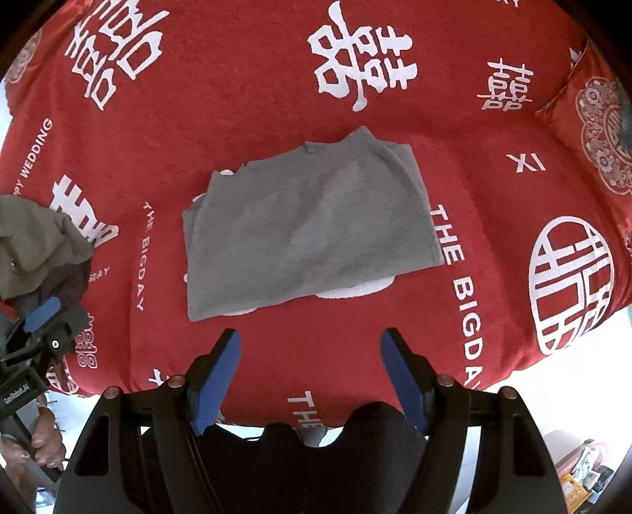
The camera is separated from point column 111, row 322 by 49.4 centimeters.
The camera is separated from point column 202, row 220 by 42.2 centimeters.
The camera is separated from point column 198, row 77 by 28.4 centimeters.
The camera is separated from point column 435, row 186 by 37.4 centimeters.
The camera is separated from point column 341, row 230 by 35.3 centimeters.
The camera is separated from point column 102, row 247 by 59.0 centimeters.
